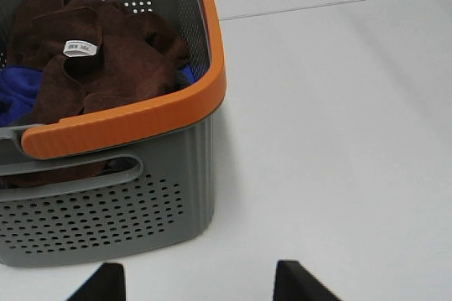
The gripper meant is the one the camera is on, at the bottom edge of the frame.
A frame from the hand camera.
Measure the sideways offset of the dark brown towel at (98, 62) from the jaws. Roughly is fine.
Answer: 10 cm left, roughly.
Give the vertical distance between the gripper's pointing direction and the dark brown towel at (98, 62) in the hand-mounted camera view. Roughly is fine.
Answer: Move 3 cm up.
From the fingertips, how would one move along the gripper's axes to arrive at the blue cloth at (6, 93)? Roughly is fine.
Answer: About 20 cm left, 0 cm up and 36 cm forward.
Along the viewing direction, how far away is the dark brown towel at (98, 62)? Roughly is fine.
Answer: That's 46 cm.
